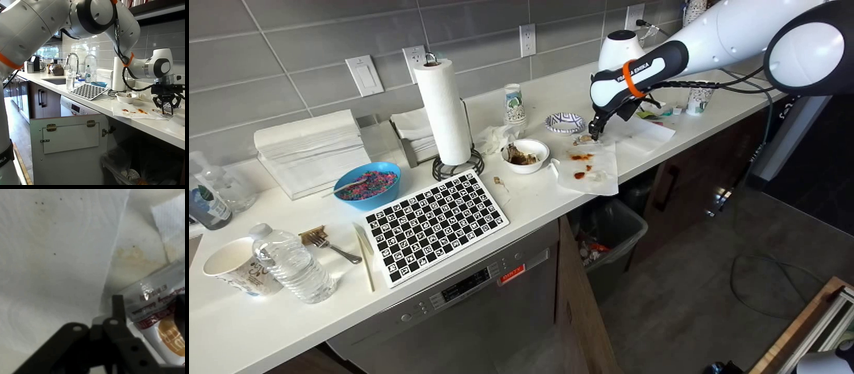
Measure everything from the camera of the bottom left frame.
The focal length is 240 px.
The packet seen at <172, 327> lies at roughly 7 inches from the camera.
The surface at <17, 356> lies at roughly 10 inches from the camera.
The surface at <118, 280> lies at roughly 7 inches from the camera.
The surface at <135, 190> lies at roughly 6 inches from the camera.
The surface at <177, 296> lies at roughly 6 inches from the camera.
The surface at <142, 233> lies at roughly 6 inches from the camera.
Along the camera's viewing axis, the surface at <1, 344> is 10 inches out.
